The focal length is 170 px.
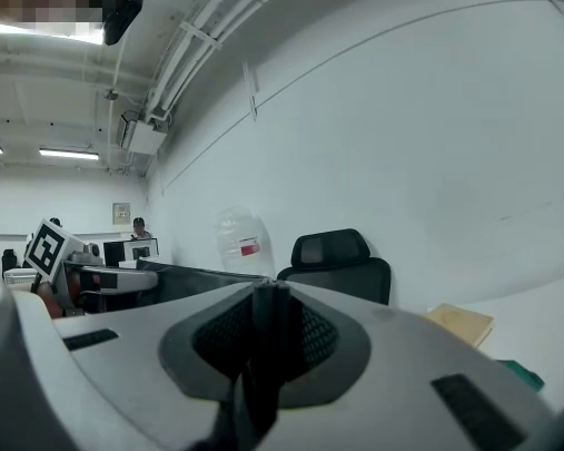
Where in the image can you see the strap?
(269, 324)

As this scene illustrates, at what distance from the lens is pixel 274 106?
1071 mm

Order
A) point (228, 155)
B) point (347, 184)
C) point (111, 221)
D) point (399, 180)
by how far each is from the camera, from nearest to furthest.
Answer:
1. point (399, 180)
2. point (347, 184)
3. point (228, 155)
4. point (111, 221)

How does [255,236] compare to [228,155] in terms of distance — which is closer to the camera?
[255,236]

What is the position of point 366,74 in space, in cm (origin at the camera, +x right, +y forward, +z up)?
(49.8, 66.7, 82.0)

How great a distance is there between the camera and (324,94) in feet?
2.749

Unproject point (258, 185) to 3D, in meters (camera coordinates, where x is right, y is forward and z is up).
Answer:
(-0.176, 1.233, 0.303)

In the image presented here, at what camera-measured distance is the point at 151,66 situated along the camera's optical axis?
139.8cm

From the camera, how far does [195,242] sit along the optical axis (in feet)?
6.591

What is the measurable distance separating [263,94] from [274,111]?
0.818 ft

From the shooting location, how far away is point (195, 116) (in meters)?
1.880

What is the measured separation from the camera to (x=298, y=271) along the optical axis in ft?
2.783

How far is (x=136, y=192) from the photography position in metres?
3.942

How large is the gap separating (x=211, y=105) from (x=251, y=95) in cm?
80.0

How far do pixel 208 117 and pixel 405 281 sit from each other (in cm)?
236.1

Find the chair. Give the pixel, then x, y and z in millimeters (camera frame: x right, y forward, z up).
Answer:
[339,262], at (283, 808, -182)

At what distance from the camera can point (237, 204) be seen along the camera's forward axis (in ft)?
4.613

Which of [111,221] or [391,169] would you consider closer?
[391,169]

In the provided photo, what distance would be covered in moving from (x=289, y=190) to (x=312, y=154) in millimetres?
271
